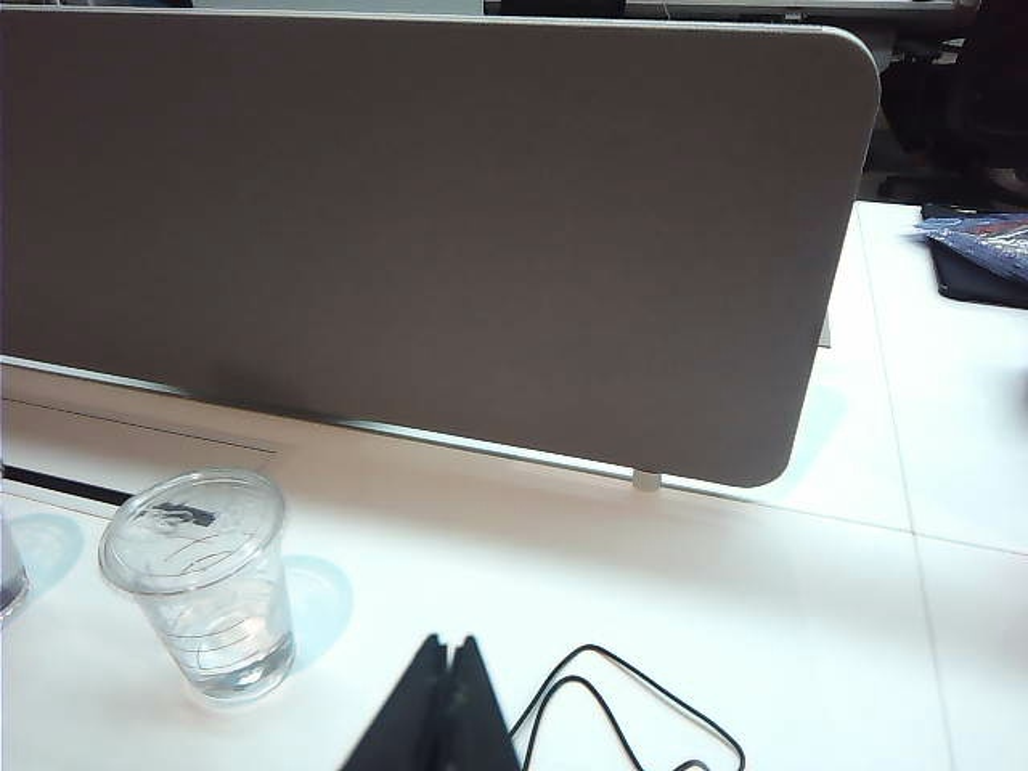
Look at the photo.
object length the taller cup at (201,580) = 13.9 centimeters
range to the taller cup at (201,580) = 37.6 centimeters
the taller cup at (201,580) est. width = 8.9 centimeters
